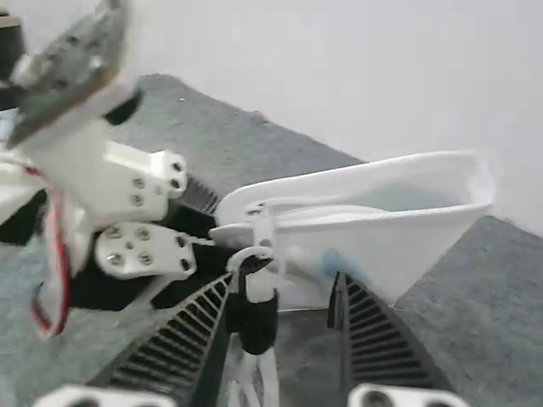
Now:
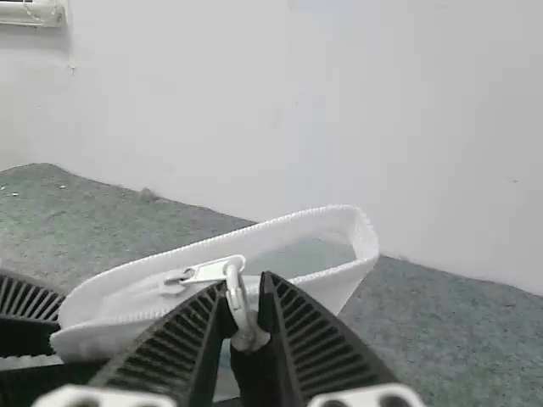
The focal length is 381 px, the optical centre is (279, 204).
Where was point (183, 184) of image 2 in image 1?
[292, 111]
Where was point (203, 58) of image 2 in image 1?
out of view
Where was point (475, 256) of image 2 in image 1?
out of view
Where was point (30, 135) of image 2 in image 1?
[158, 45]
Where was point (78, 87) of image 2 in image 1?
[207, 2]
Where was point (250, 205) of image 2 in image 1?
[355, 141]
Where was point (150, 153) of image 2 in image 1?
[265, 77]
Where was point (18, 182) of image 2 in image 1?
[144, 89]
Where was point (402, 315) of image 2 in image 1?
[496, 275]
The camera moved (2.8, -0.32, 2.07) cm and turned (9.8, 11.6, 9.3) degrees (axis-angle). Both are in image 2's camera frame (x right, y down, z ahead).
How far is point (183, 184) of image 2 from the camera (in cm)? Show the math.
Same point in image 1: (292, 111)
Lens distortion: small
With the camera's turn undone = (292, 111) rotated by (-9.8, -11.6, -9.3) degrees = (205, 182)
Parallax in x = 205 - 183 = 22 px
Pixels from centre = 205 - 279 = -74 px
Depth = (focal length * move right - pixels from centre * move ahead) / parallax = (381 * 2.8 - (-74) * 2.07) / 22 = (1066.8 - (-153.18)) / 22 = 1219.98 / 22 = 55.5 cm
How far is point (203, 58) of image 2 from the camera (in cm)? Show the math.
Same point in image 1: out of view, so can't triangulate
Depth by eye ≈ 47.8 cm
